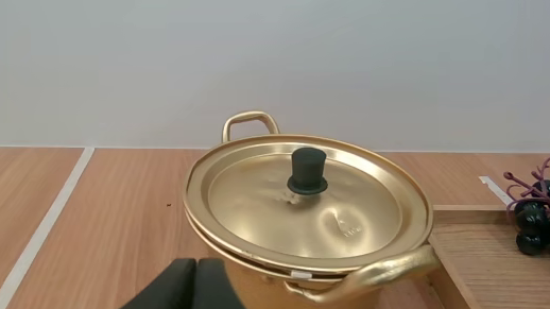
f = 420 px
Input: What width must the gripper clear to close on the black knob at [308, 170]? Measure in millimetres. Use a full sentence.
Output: To fit around the black knob at [308, 170], the fingers should spread 21 millimetres.
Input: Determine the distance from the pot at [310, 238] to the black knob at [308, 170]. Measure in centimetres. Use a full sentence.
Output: The straight-line distance between the pot at [310, 238] and the black knob at [308, 170] is 4.8 centimetres.
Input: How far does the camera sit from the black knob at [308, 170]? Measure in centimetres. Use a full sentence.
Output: The z-distance from the camera to the black knob at [308, 170] is 27.3 centimetres.
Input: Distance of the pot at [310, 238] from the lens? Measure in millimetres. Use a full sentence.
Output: From the viewpoint of this photo, the pot at [310, 238] is 247 millimetres away.
